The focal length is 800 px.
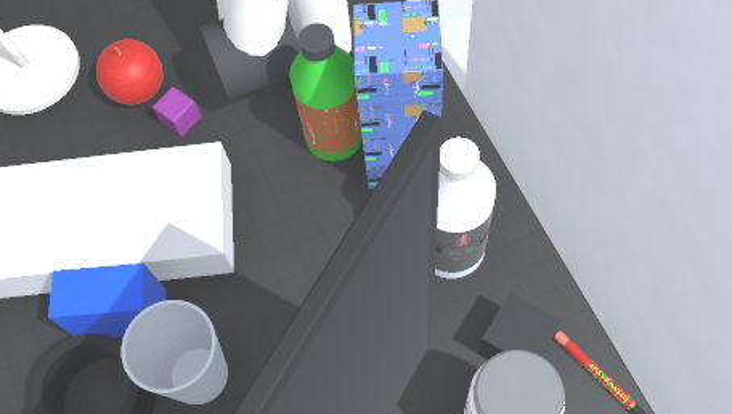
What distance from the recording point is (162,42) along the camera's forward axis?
882 mm

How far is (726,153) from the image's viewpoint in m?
0.93

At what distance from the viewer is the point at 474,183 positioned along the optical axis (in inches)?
24.23

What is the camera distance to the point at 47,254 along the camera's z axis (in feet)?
2.38

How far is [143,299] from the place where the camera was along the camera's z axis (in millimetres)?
683

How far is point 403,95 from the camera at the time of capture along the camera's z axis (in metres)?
0.64

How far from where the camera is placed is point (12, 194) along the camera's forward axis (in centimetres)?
75.4

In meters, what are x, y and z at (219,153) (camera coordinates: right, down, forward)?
(-0.139, -0.051, 0.760)

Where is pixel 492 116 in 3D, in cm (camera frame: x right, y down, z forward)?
(25.8, -18.5, 165.6)

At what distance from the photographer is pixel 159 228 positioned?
72.9 centimetres

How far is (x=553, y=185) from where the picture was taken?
1.49 metres

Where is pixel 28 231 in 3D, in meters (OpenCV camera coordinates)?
(-0.313, 0.023, 0.736)
